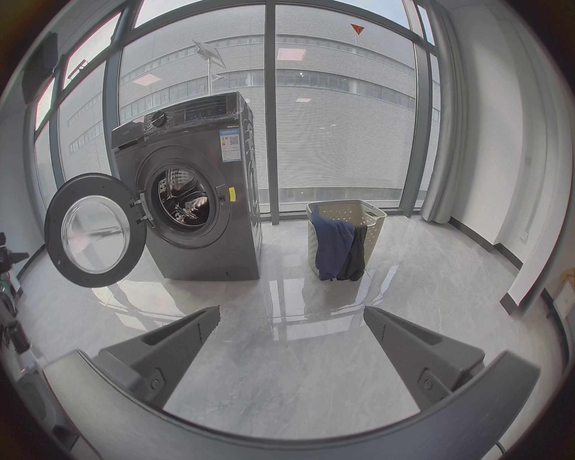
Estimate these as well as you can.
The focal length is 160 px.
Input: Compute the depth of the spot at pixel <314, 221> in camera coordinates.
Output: 24.2 in
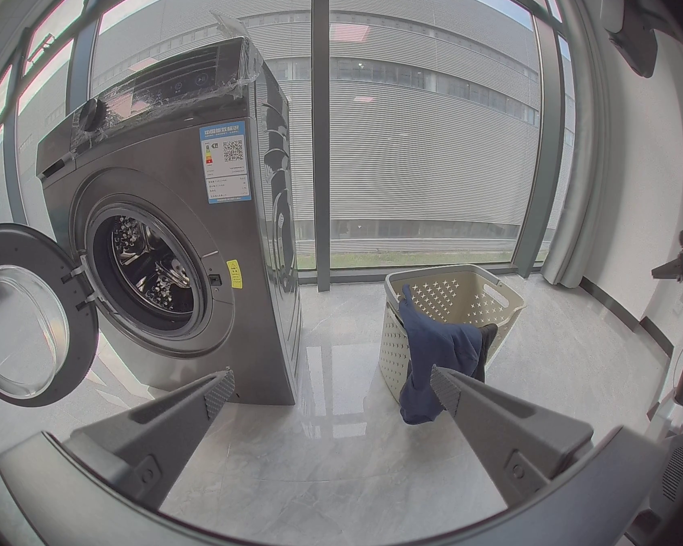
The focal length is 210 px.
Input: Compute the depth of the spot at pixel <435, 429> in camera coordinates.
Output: 20.1 in
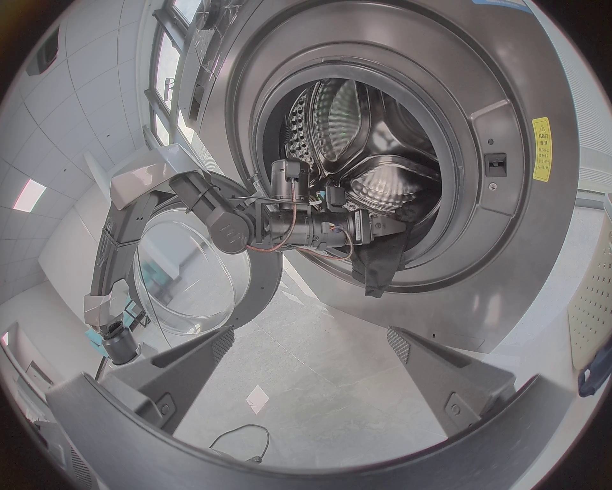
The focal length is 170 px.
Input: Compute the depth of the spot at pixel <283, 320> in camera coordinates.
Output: 27.7 in
